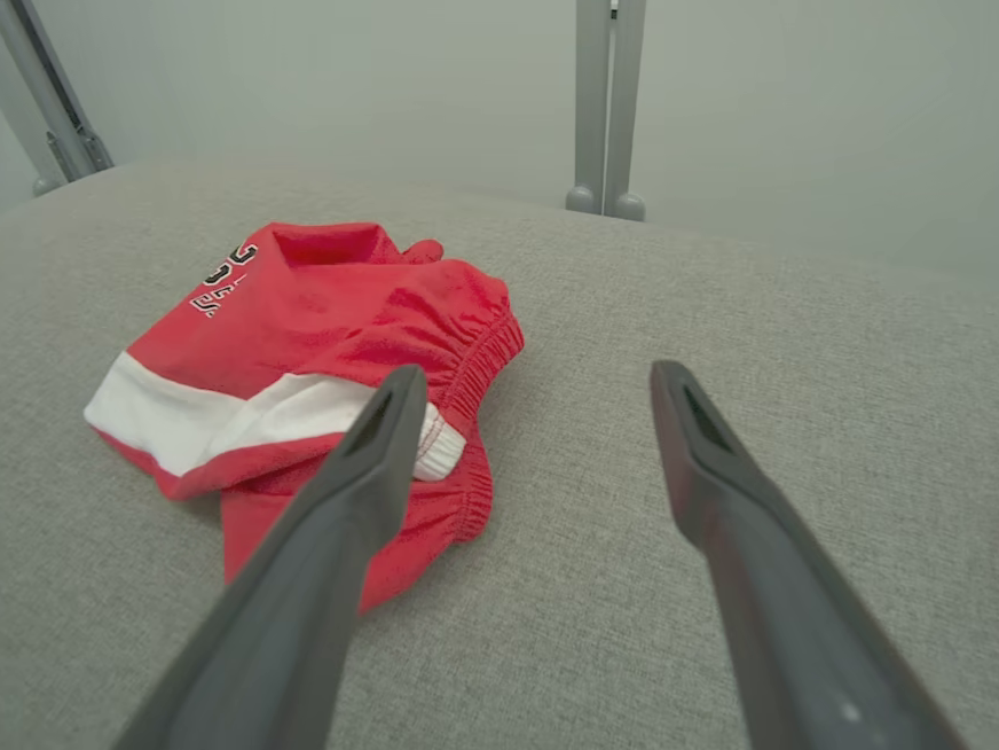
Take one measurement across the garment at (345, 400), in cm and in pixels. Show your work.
Physical span ≈ 13.6 cm
Edge pixels: (223, 508), (487, 276)
Span in pixels = √((487 − 223)² + (508 − 276)²) = 351 px
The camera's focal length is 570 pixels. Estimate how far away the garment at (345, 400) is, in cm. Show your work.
Depth = focal length × physical span ÷ span in pixels = 570 × 13.6 ÷ 351 = 22.1 cm
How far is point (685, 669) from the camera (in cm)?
18.7
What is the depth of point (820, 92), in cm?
58.9
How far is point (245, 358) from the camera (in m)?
0.228
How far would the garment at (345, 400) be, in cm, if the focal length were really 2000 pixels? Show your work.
Depth = focal length × physical span ÷ span in pixels = 2000 × 13.6 ÷ 351 = 77.5 cm
